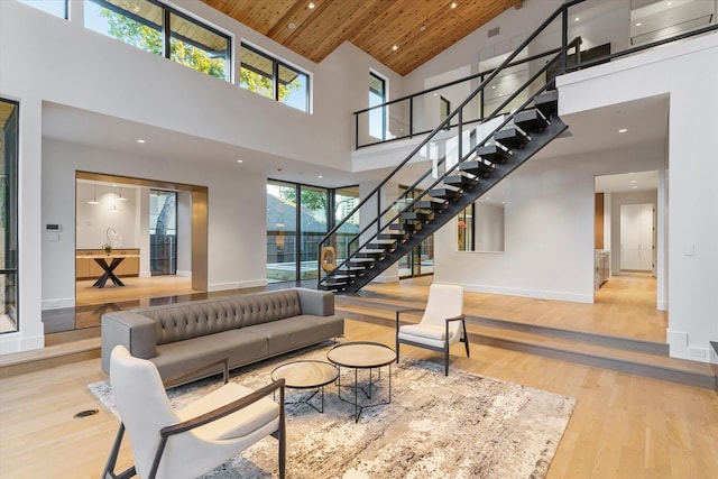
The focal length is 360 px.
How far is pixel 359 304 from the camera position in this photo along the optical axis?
272 inches

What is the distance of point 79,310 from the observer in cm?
596

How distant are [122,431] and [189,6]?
6456mm

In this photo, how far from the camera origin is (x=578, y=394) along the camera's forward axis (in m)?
3.37

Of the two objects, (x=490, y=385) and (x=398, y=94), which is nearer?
(x=490, y=385)

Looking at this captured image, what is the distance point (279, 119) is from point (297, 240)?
396cm

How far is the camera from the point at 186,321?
387 cm

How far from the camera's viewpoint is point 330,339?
4.96 meters

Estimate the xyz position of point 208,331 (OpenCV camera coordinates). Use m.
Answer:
(-1.68, 1.02, 4.00)

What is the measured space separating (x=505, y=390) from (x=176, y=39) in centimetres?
683

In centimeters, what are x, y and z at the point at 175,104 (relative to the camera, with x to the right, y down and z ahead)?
(-279, -205, 548)

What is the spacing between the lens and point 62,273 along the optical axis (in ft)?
20.0

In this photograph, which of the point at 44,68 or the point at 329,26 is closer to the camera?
the point at 44,68

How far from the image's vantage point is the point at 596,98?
436 cm

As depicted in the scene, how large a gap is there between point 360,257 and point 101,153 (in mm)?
5114

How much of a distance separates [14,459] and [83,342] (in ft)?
7.46

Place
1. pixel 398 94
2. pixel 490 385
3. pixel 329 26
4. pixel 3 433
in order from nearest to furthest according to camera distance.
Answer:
pixel 3 433 < pixel 490 385 < pixel 329 26 < pixel 398 94

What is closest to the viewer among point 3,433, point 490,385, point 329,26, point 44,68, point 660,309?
point 3,433

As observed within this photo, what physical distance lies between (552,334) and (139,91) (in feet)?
21.7

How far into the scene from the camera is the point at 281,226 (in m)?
9.84

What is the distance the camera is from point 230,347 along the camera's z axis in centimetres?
362

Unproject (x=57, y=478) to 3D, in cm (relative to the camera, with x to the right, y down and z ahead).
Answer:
(-182, 144, 217)

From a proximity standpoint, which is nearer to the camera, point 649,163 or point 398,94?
point 649,163
